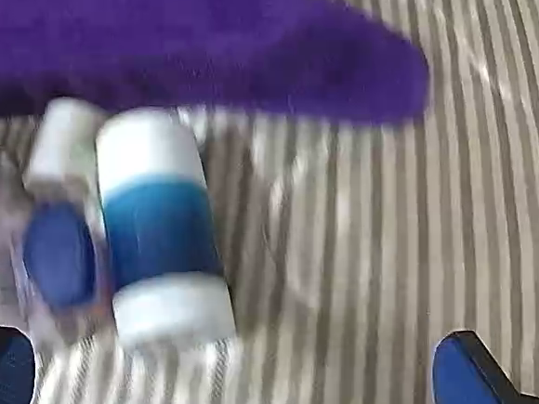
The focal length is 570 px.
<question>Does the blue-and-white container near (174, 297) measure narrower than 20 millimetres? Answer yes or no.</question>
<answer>No</answer>
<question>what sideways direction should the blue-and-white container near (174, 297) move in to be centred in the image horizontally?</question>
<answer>Right</answer>
